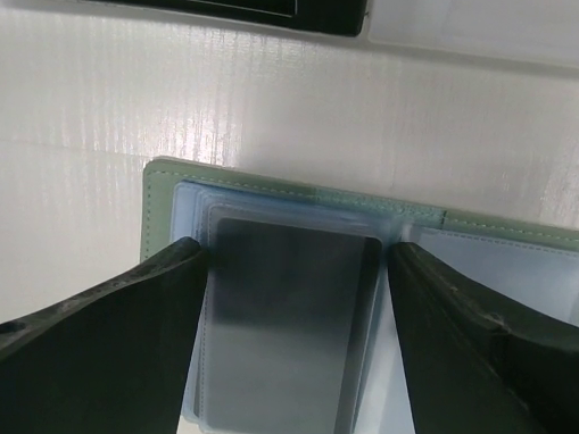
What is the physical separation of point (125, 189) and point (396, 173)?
9.3 cm

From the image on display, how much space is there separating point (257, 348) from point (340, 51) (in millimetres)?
98

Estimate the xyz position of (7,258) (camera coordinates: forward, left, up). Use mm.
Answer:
(176, 109, -16)

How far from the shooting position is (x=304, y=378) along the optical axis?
0.153 meters

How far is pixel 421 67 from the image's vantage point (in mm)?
130

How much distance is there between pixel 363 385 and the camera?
15.9cm

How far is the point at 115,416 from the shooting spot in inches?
3.14

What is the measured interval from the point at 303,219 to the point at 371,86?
4.6cm

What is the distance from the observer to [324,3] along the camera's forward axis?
0.093 meters

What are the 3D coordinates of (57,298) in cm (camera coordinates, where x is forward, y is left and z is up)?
(17.9, 9.1, -3.2)

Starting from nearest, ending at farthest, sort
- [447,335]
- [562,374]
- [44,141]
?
[562,374] < [447,335] < [44,141]

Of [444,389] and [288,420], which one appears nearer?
[444,389]

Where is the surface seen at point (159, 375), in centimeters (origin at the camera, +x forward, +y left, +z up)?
(10.3, 2.9, -3.6)

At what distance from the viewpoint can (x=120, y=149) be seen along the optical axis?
153mm

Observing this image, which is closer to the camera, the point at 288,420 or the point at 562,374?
the point at 562,374

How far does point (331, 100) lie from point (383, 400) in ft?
0.356

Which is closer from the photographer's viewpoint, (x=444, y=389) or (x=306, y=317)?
(x=444, y=389)

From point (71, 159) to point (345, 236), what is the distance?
9.9cm

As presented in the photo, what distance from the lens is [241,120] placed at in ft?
0.470

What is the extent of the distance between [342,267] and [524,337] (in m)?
0.074

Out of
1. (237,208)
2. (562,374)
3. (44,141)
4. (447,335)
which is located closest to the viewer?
(562,374)

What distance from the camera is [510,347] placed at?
0.208 feet

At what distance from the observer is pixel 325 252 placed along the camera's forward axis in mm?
136
